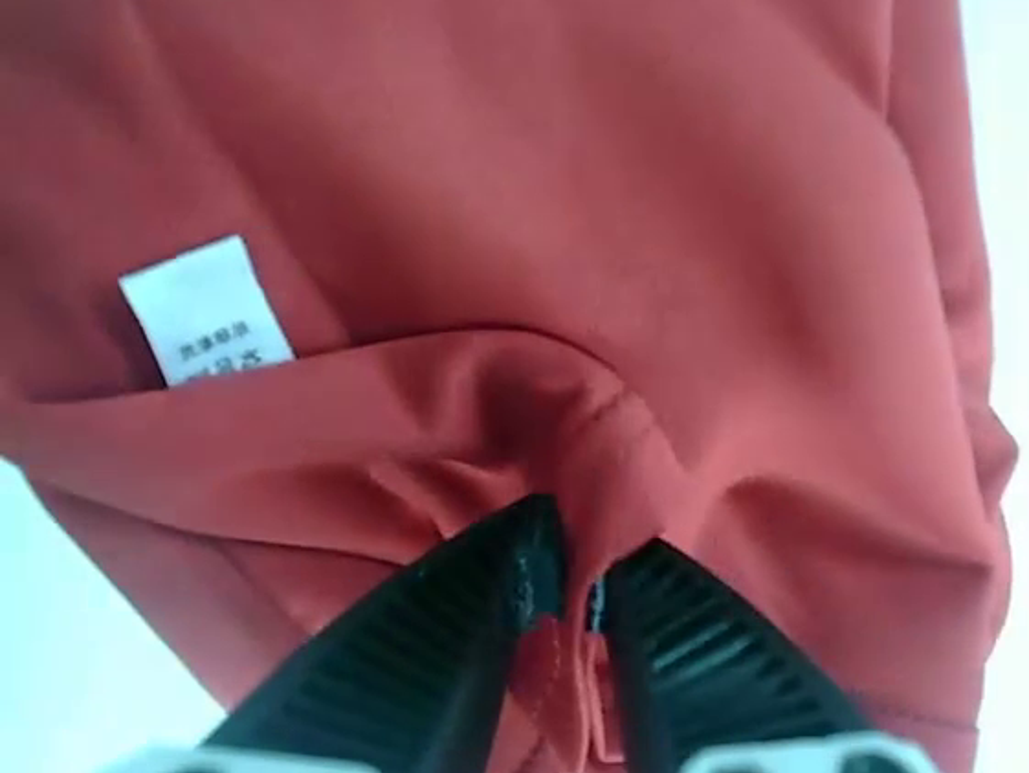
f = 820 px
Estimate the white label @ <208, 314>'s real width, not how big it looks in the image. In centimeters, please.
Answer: 1.9 centimeters.
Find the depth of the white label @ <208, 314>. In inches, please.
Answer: 5.0 inches.
